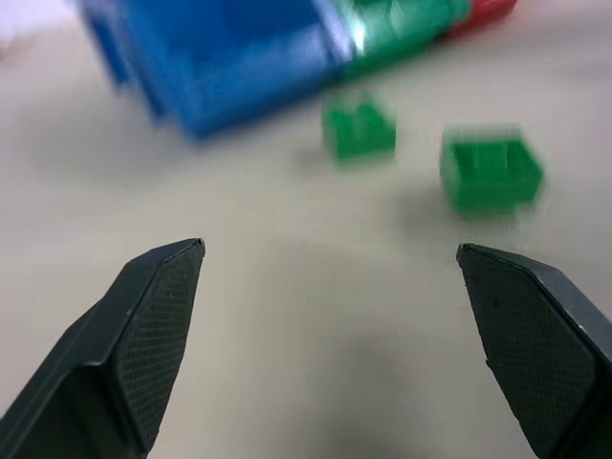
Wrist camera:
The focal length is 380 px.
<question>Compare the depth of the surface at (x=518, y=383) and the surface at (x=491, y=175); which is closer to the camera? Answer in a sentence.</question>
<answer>The nearer to the camera, of the surface at (x=518, y=383) and the surface at (x=491, y=175), is the surface at (x=518, y=383).</answer>
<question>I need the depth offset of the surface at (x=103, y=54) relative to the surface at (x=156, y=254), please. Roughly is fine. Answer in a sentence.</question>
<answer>Subtracting the depth of the surface at (x=156, y=254) from that of the surface at (x=103, y=54) gives 20 cm.</answer>
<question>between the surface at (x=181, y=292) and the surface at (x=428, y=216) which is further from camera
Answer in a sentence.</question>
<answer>Seen from the camera, of the surface at (x=181, y=292) and the surface at (x=428, y=216) the further one is the surface at (x=428, y=216).</answer>
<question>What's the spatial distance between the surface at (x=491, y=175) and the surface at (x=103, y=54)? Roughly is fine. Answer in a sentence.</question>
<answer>Measured in 3D, the distance from the surface at (x=491, y=175) to the surface at (x=103, y=54) is 28 cm.</answer>
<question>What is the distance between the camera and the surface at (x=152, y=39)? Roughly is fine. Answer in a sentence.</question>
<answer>The surface at (x=152, y=39) lies at roughly 20 cm from the camera.</answer>
